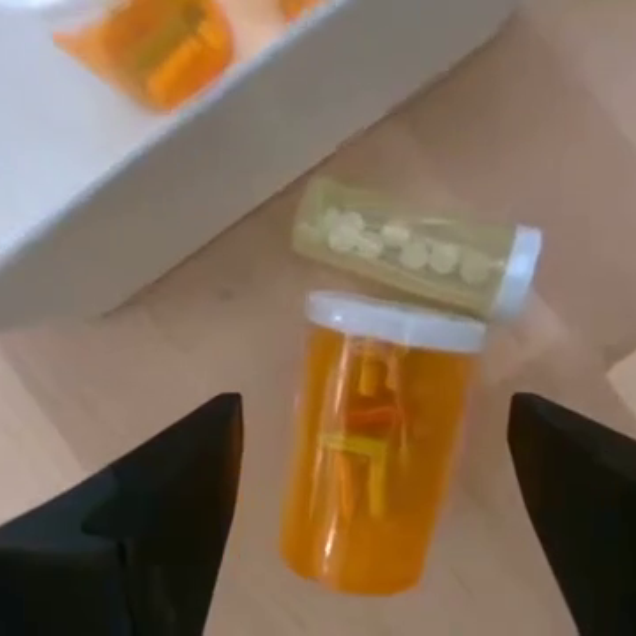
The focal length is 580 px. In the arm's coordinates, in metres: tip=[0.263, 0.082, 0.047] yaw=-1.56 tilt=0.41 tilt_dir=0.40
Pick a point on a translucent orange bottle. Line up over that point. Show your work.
Translucent orange bottle: at (393, 352)
Going straight down, the gripper lands at: (394, 403)
Offset right in the picture ~ 0.000 m
Offset up in the picture ~ 0.012 m
Picture right, in the arm's axes = (cos(yaw), sin(yaw)) = (cos(-1.56), sin(-1.56)) = (0.011, -1.000)
Picture up, in the arm's axes = (-sin(yaw), cos(yaw)) = (1.000, 0.011)
Move = offset right * picture right + offset up * picture up = 0.000 * (0.011, -1.000) + 0.012 * (1.000, 0.011) = (0.012, 0.000) m
Target = tip + move = (0.263, 0.082) + (0.012, 0.000) = (0.275, 0.082) m
Length of the move = sqrt(0.012**2 + 0.000**2) = 0.012 m
Lined up before moving (within 0.02 m)? 0.012 < 0.02, so yes
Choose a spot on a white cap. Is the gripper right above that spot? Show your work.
White cap: at (514, 290)
Going straight down, the gripper lands at: (394, 403)
Offset right in the picture ~ 0.028 m
Offset up in the picture ~ 0.027 m
Picture right, in the arm's axes = (cos(yaw), sin(yaw)) = (cos(-1.56), sin(-1.56)) = (0.011, -1.000)
Picture up, in the arm's axes = (-sin(yaw), cos(yaw)) = (1.000, 0.011)
Move = offset right * picture right + offset up * picture up = 0.028 * (0.011, -1.000) + 0.027 * (1.000, 0.011) = (0.027, -0.028) m
Target = tip + move = (0.263, 0.082) + (0.027, -0.028) = (0.290, 0.054) m
Length of the move = sqrt(0.027**2 + (-0.028)**2) = 0.039 m
Lined up (within 0.02 m)? 0.039 >= 0.02, so no
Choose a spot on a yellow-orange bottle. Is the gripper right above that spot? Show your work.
Yellow-orange bottle: at (152, 45)
Going straight down, the gripper lands at: (394, 403)
Offset right in the picture ~ -0.069 m
Offset up in the picture ~ 0.097 m
Picture right, in the arm's axes = (cos(yaw), sin(yaw)) = (cos(-1.56), sin(-1.56)) = (0.011, -1.000)
Picture up, in the arm's axes = (-sin(yaw), cos(yaw)) = (1.000, 0.011)
Move = offset right * picture right + offset up * picture up = -0.069 * (0.011, -1.000) + 0.097 * (1.000, 0.011) = (0.096, 0.070) m
Target = tip + move = (0.263, 0.082) + (0.096, 0.070) = (0.359, 0.152) m
Length of the move = sqrt(0.096**2 + 0.070**2) = 0.119 m
Lined up (within 0.02 m)? 0.119 >= 0.02, so no
